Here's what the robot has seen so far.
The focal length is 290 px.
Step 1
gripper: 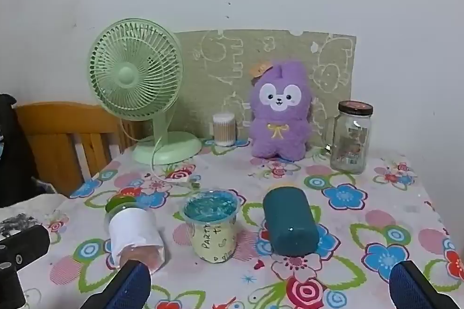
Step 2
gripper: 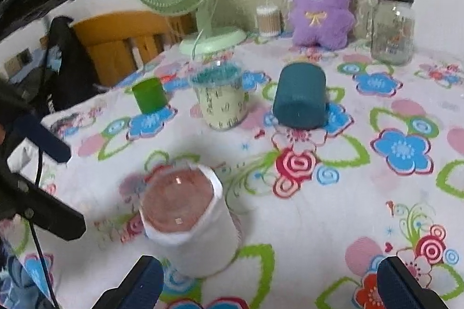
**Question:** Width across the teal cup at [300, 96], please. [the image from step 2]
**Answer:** 6.4 cm

